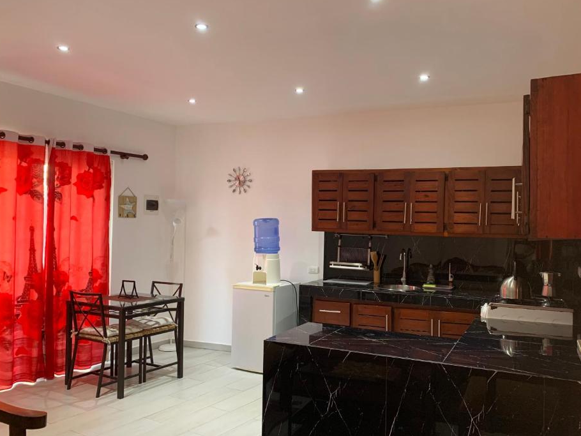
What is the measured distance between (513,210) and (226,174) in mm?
3295

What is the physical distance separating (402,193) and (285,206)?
4.74 feet

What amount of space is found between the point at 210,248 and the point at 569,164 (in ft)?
15.1

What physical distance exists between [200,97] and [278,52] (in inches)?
59.3

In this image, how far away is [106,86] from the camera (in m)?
4.38

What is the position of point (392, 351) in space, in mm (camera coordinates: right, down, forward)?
(481, 627, 2237)

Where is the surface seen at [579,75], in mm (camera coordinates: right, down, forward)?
(1215, -601, 2014)

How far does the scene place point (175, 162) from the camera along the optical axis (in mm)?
6209

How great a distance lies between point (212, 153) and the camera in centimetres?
599

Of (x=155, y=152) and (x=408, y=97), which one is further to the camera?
(x=155, y=152)

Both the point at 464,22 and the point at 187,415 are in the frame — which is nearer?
the point at 464,22

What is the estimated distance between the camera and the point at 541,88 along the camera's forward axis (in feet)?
6.77

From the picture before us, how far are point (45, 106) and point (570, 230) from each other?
178 inches

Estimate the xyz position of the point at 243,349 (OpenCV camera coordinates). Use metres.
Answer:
(-0.49, 1.39, 5.04)

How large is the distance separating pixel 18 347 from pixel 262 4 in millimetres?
3664

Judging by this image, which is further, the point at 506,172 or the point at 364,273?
the point at 364,273

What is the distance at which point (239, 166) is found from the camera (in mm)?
5843

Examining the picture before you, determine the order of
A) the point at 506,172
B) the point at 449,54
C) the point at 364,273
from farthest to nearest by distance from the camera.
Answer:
the point at 364,273 > the point at 506,172 > the point at 449,54

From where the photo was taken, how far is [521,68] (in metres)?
3.63

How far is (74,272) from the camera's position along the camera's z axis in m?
4.77

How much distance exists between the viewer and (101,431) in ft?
11.3

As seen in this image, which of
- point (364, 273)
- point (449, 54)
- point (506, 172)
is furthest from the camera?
point (364, 273)

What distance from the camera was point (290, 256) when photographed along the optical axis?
18.1 ft
